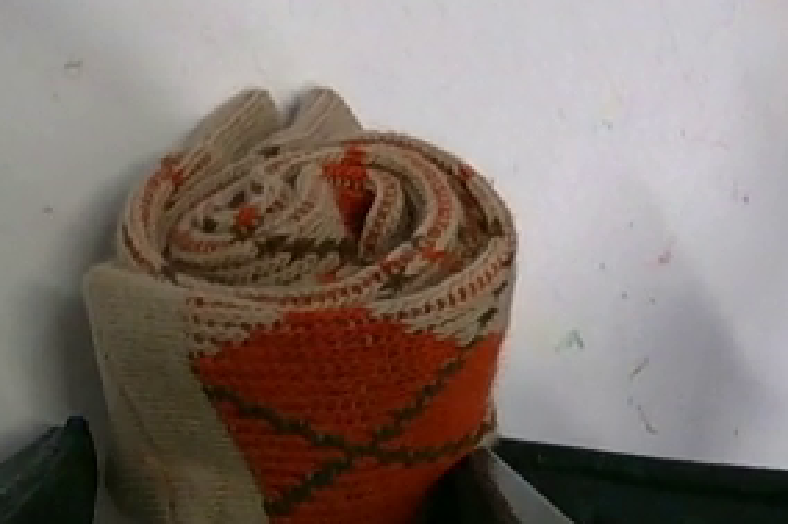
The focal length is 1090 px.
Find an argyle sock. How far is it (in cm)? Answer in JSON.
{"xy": [326, 400], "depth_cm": 12.6}
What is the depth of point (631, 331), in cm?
26.1
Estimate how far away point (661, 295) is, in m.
0.268
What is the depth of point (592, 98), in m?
0.232
